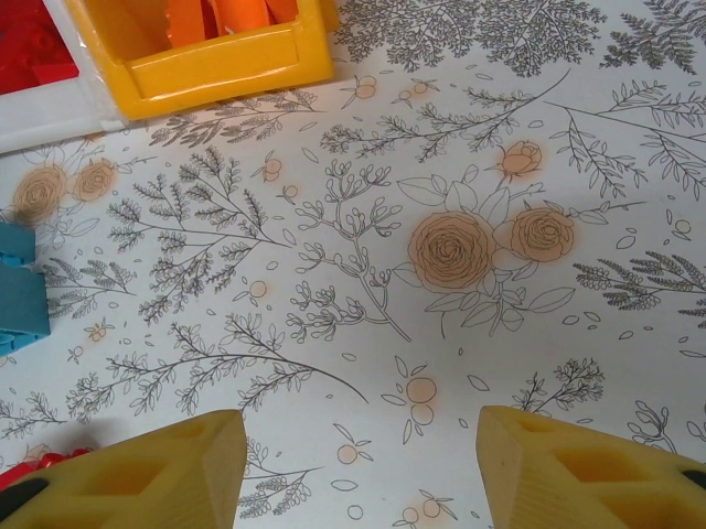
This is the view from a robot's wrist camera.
If you measured straight from the loose blue brick at 20,299 to the spot at pixel 388,133 with a ruler, what would you get in millimetres? No need to be exact. Just the number.
Answer: 219
So how far away from us is the orange-yellow bin at 221,61 in this picture in millimetres? No need to be exact. Just the number.
Answer: 218
How much distance separates the camera from the spot at pixel 514,317 in millimetres? No need to be exact. Just the number.
Answer: 187
